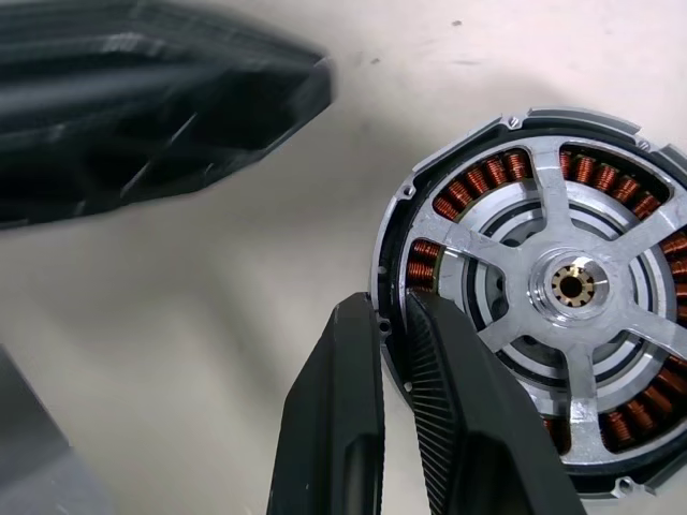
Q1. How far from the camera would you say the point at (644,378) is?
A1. Roughly 9.0 centimeters from the viewpoint.

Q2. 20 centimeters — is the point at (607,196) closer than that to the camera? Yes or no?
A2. Yes

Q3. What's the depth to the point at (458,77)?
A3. 12.8 centimeters, roughly.

